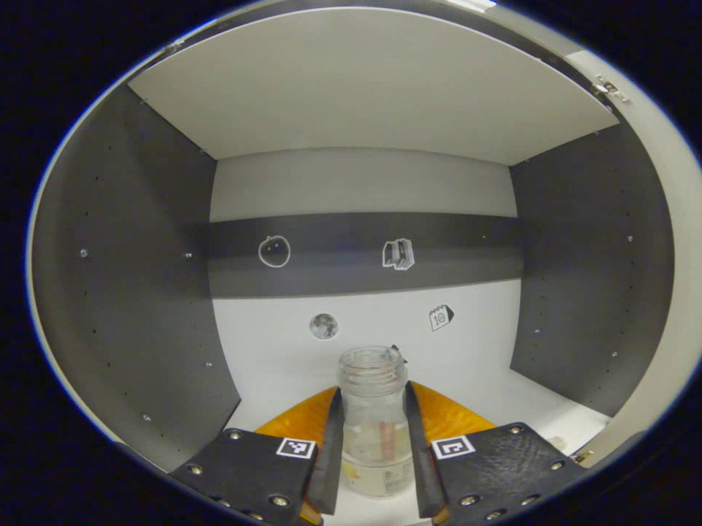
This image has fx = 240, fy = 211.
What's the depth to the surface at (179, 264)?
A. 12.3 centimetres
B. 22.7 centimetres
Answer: B
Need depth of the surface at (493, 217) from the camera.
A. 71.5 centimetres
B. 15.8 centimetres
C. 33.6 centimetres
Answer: C
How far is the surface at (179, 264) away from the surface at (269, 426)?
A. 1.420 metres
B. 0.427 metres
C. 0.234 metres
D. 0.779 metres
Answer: C
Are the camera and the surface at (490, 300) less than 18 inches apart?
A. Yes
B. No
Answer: A
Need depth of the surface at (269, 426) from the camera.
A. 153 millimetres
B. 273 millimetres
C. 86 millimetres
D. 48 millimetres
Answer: C
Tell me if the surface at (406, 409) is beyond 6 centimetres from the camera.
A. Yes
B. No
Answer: A
